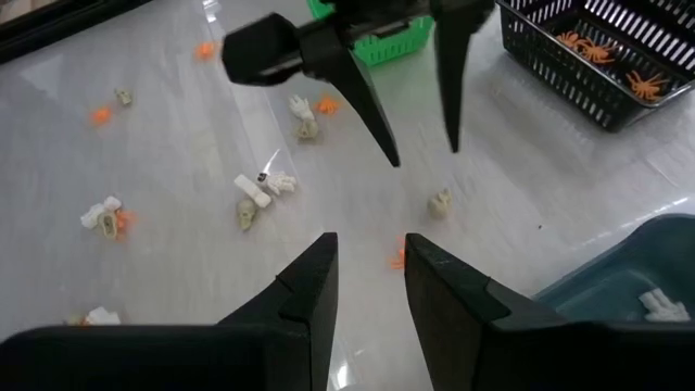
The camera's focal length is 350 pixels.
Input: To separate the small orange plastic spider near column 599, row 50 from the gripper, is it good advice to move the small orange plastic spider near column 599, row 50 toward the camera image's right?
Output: yes
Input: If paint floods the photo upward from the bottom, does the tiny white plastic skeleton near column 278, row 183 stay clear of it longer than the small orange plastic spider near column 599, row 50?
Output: no
